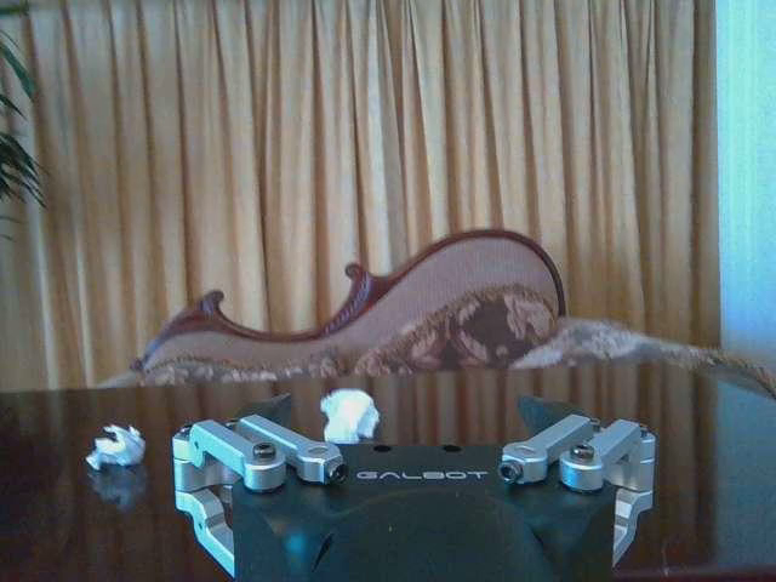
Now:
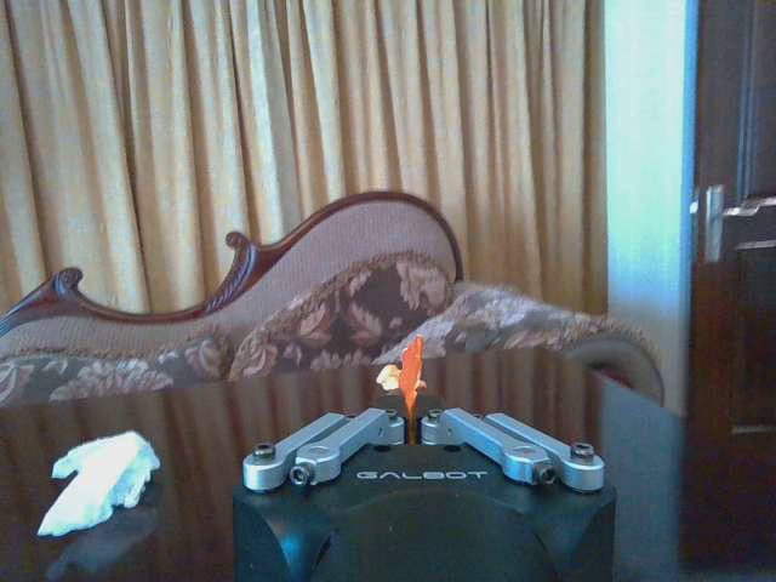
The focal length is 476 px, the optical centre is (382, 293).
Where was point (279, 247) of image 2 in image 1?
[393, 279]
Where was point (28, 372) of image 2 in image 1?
[183, 376]
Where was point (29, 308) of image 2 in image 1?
[182, 323]
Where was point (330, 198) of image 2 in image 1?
[435, 235]
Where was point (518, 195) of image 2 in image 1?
[621, 235]
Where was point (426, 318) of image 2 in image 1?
[532, 348]
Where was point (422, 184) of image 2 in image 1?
[523, 224]
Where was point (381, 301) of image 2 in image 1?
[488, 330]
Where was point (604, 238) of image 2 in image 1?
[715, 279]
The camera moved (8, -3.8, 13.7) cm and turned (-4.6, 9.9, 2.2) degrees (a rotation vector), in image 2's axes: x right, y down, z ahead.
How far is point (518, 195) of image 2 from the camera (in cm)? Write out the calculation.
Same point in image 1: (621, 235)
Lens distortion: small
With the camera's turn undone = (621, 235) rotated by (4.6, -9.9, -2.2) degrees = (525, 194)
Parallax in x = 525 - 518 = 7 px, too small to triangulate
Estimated depth ≈ 236.1 cm
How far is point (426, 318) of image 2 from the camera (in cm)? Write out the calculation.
Same point in image 1: (532, 348)
Lens distortion: small
With the camera's turn undone = (532, 348) rotated by (4.6, -9.9, -2.2) degrees = (446, 304)
Parallax in x = 446 - 426 = 20 px
Pixels from centre = 446 - 382 = 64 px
Depth = (focal length · move right - pixels from centre · move ahead) / parallax = (476 · 8 - 64 · 13.7) / 20 = (3808 - 876.8) / 20 = 2931.2 / 20 = 146.6 cm
